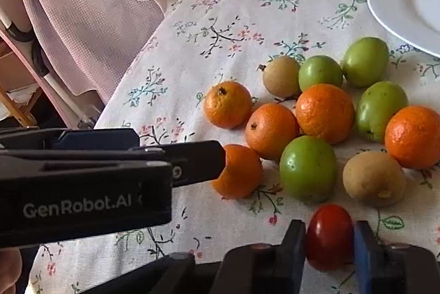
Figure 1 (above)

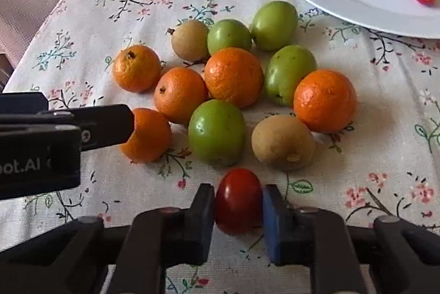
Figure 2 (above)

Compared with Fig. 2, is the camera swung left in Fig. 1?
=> yes
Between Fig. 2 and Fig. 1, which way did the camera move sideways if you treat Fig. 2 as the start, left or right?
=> left
